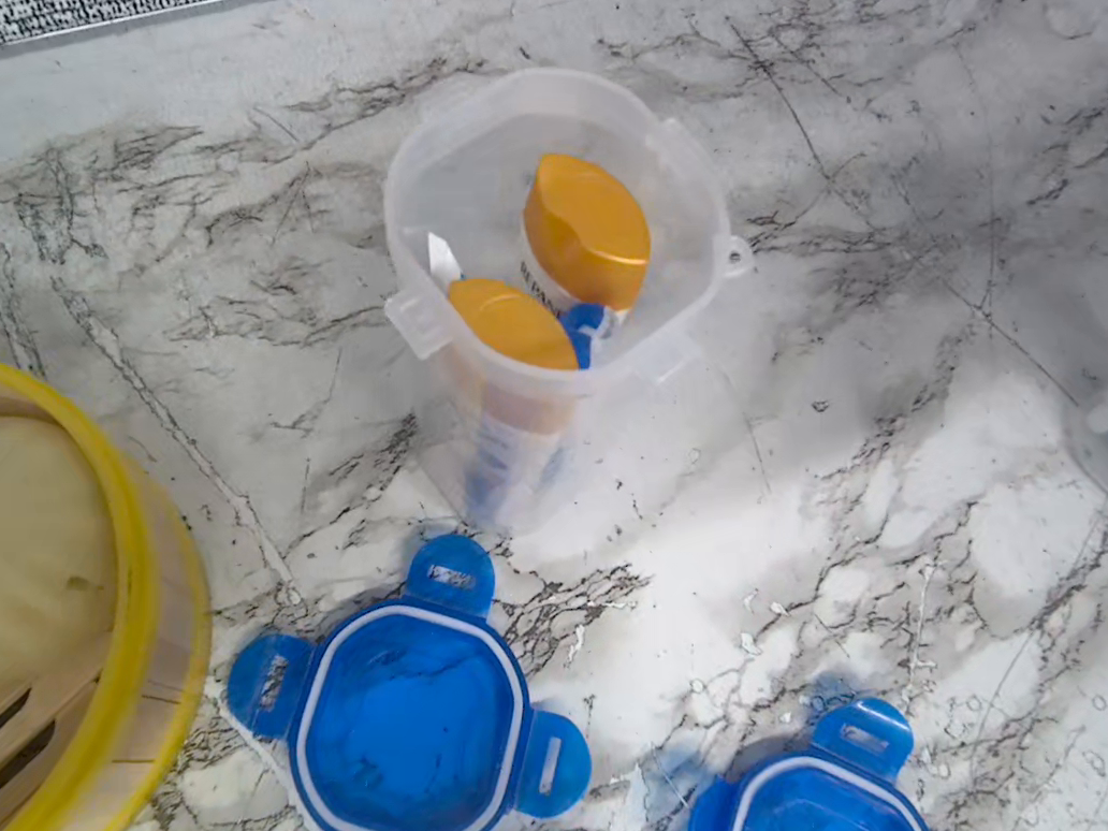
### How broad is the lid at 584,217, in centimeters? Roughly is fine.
3 cm.

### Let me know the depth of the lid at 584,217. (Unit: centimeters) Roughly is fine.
19 cm.

